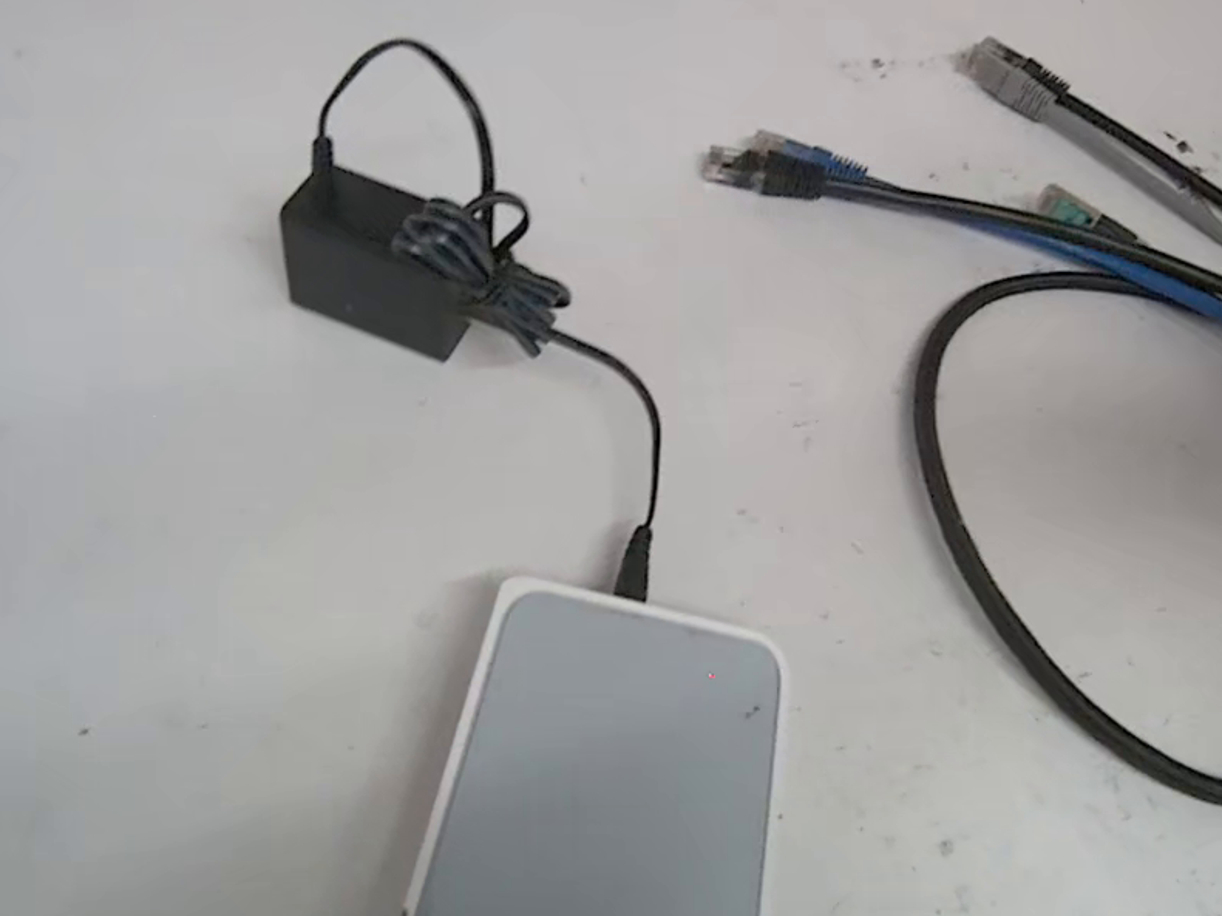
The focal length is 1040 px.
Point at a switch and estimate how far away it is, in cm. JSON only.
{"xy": [584, 873], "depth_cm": 20.6}
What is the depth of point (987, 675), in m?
0.278
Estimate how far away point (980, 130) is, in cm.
44.3
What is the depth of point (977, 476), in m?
0.321
